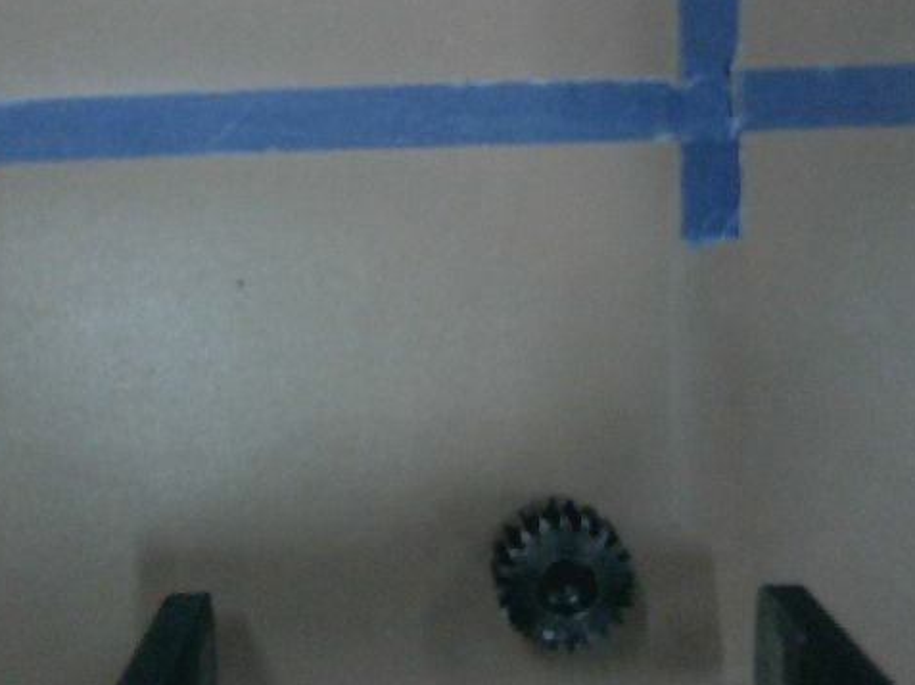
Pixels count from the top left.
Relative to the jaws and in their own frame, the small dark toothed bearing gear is 1 cm to the right, 1 cm up and 2 cm back.
